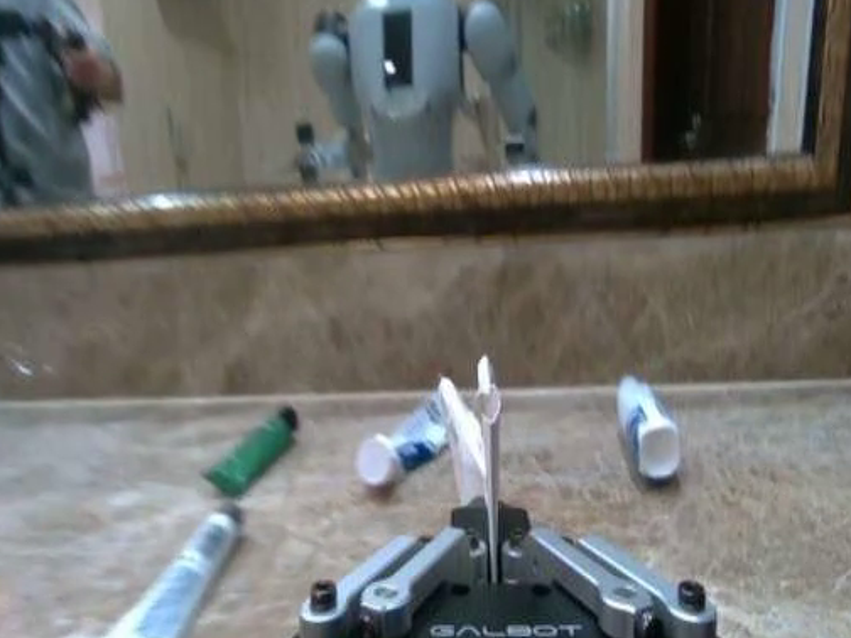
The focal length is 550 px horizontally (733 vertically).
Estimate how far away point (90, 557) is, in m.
0.40
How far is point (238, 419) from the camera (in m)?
0.60
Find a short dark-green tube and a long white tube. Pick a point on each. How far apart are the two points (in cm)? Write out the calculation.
Short dark-green tube: at (252, 453), depth ≈ 48.7 cm
Long white tube: at (176, 586), depth ≈ 34.2 cm
Gap across the image ≈ 4.2 cm
Depth gap = 48.7 − 34.2 = 14.5 cm
Total distance = √(gap across the image² + depth gap²) = √(4.2² + 14.5²) = 15.1 cm
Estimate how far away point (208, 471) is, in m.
0.47
